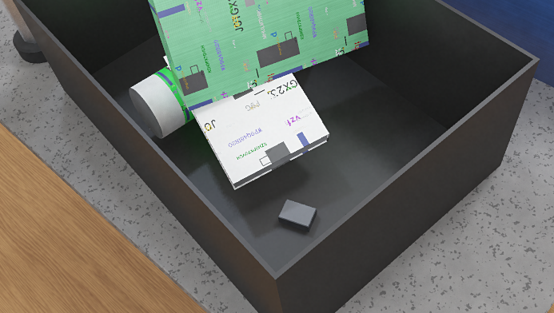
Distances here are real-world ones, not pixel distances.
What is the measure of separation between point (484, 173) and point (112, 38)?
0.64 meters

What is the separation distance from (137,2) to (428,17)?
49.9 cm

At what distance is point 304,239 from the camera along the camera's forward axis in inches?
33.00

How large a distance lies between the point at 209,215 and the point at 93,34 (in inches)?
19.92

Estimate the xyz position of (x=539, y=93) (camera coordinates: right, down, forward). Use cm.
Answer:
(40.7, -9.9, 94.9)

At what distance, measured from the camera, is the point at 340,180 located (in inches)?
34.92

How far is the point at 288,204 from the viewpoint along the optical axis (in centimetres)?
85.4

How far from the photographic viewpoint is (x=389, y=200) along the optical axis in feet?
2.14

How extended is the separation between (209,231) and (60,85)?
50.1cm

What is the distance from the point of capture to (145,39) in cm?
109.1

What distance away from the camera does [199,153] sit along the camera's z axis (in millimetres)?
938

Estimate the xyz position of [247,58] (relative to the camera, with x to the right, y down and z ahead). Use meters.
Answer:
(-0.040, -0.133, 0.825)

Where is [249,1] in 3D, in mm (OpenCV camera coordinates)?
(-35, -202, 789)

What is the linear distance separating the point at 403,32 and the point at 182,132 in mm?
372

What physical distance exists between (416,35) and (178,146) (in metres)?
0.39

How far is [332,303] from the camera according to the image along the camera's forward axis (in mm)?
747

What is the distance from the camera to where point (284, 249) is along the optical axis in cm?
83.3
